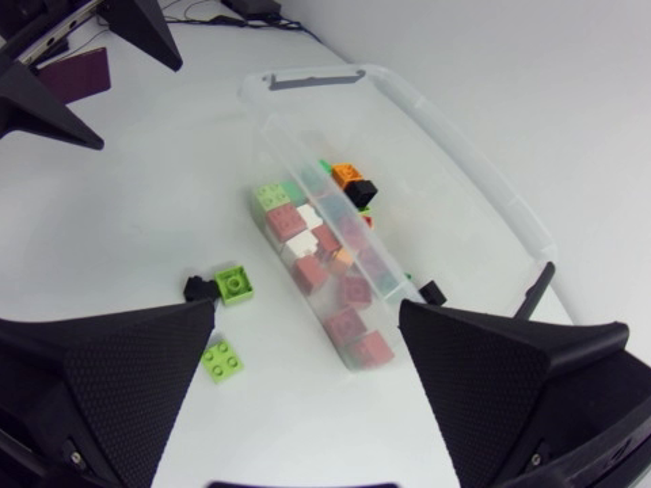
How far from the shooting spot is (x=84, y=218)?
0.293 m

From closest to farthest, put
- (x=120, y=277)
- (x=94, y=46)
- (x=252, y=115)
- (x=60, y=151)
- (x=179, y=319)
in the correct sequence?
(x=179, y=319) < (x=252, y=115) < (x=120, y=277) < (x=60, y=151) < (x=94, y=46)

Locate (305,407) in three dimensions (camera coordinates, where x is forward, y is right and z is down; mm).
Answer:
(270, -17, 159)

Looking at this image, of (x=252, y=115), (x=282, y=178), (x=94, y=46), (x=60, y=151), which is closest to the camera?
(x=252, y=115)

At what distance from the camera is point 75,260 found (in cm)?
26.5

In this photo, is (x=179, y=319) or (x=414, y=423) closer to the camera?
(x=179, y=319)

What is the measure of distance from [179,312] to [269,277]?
0.844ft

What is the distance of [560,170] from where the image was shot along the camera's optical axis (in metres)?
0.405

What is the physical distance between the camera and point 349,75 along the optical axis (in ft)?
0.964

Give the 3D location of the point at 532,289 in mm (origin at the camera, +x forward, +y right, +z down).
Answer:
(183, 148, 34)

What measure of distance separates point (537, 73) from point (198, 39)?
0.738m

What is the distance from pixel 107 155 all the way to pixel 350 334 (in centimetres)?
40.0

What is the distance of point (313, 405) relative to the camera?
0.272 meters

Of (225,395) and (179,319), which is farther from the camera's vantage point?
(225,395)

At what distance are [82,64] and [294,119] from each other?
23.38 inches

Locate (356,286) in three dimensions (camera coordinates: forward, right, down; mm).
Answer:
(218, 22, 30)

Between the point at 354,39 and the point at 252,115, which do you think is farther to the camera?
the point at 354,39

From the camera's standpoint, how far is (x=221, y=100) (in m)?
0.472

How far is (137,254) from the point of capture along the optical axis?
296mm

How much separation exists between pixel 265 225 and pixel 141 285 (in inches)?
5.99

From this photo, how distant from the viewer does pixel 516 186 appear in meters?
0.491

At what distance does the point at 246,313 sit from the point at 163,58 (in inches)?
9.63

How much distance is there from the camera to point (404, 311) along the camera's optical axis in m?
0.101
